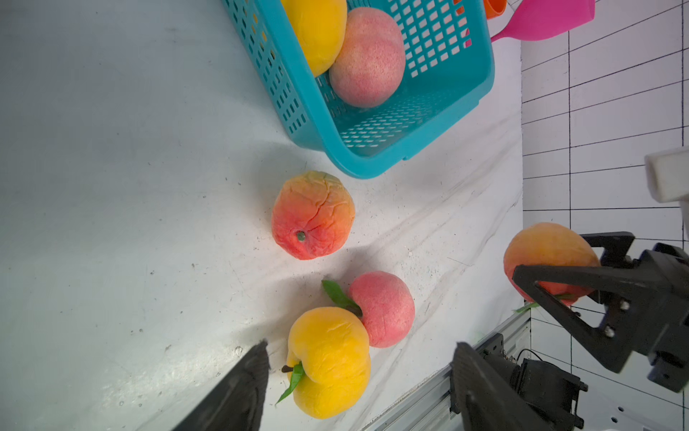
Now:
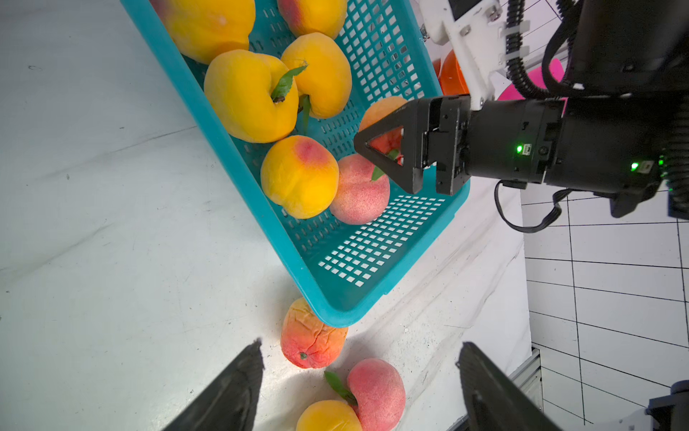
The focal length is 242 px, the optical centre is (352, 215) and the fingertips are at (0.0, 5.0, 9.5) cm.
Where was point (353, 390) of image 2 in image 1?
[356, 298]
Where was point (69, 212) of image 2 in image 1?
out of view
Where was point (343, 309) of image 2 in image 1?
[361, 154]
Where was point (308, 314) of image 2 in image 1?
[308, 183]
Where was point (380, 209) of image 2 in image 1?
[394, 78]
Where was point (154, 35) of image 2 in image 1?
out of view
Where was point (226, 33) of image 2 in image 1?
out of view
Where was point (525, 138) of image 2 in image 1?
out of view
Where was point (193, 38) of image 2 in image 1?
out of view
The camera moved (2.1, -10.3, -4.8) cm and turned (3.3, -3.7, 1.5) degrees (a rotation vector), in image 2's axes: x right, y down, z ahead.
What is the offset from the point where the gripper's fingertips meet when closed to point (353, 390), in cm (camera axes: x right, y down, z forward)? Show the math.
In image 1: (356, 298)
Lens distortion: small, but non-square pixels can throw off triangulation
Depth ≈ 28.4 cm
Right of the camera ≈ 0.0 cm
Down from the camera ≈ 19.2 cm
Offset = (right, down, depth) - fingertips = (0.0, 19.2, 28.4) - (0.0, 5.0, 9.5) = (0.0, 14.2, 18.9) cm
Between the fingers? no
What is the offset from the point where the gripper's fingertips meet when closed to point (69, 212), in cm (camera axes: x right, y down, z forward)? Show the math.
In image 1: out of view, so can't triangulate
Depth ≈ 18.8 cm
Right of the camera = (x - centre x) * depth / focal length = (69 - 352) * 18.8 / 242 = -22.0 cm
Down from the camera = (y - centre y) * depth / focal length = (212 - 215) * 18.8 / 242 = -0.2 cm
Offset = (right, down, depth) - fingertips = (-22.0, -0.2, 18.8) - (0.0, 5.0, 9.5) = (-22.0, -5.2, 9.3) cm
Between the fingers? no
